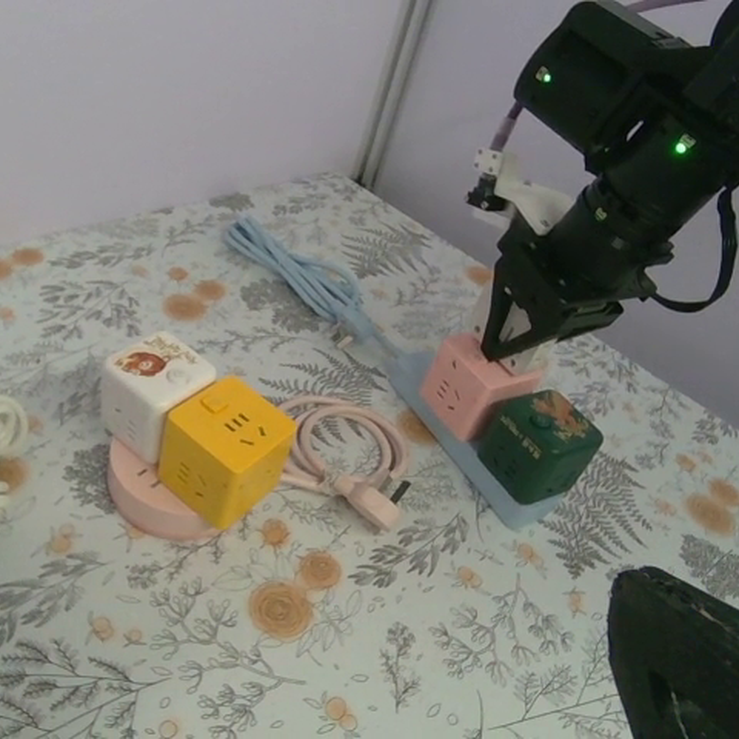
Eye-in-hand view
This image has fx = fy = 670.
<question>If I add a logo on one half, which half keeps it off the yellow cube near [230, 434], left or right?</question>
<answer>Right</answer>
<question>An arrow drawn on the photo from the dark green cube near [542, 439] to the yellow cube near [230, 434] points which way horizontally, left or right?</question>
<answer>Left</answer>
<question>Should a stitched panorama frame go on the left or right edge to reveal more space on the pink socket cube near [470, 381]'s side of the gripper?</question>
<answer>Right</answer>
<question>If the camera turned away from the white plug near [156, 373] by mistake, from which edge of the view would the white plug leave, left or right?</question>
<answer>Left</answer>
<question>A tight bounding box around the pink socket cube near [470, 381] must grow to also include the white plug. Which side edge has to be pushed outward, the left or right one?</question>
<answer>Left</answer>
